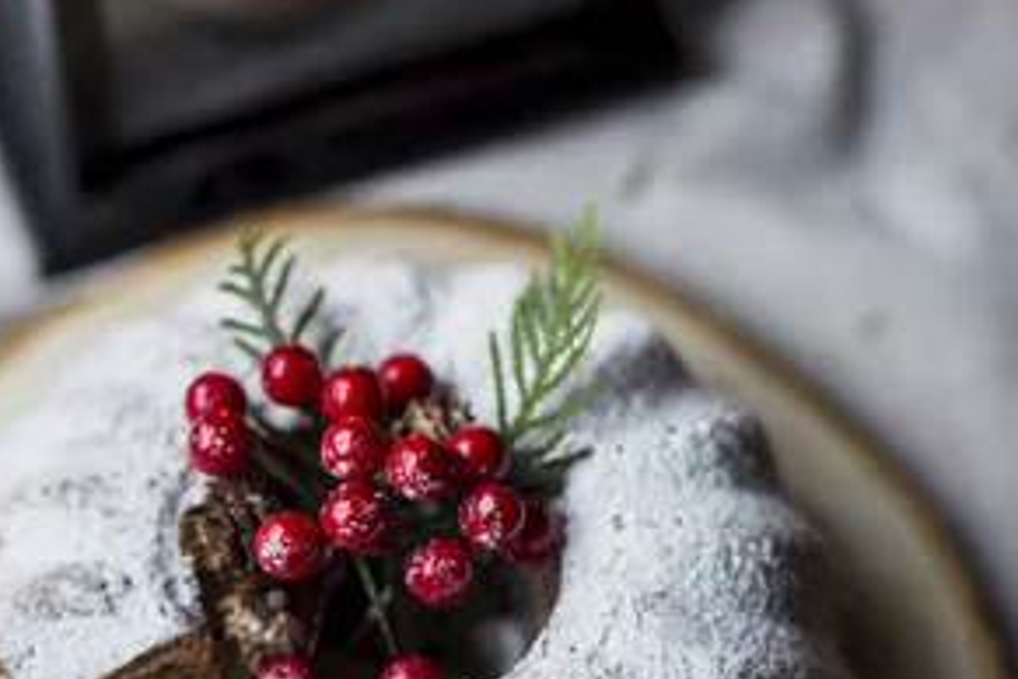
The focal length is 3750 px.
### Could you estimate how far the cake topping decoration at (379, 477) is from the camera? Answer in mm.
809 millimeters

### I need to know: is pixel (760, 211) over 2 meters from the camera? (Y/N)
N

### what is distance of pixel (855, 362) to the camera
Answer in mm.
970 millimeters

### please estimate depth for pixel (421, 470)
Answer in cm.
79.6 centimeters

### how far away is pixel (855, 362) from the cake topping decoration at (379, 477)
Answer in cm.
20.7 centimeters

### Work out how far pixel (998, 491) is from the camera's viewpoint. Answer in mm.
948 millimeters

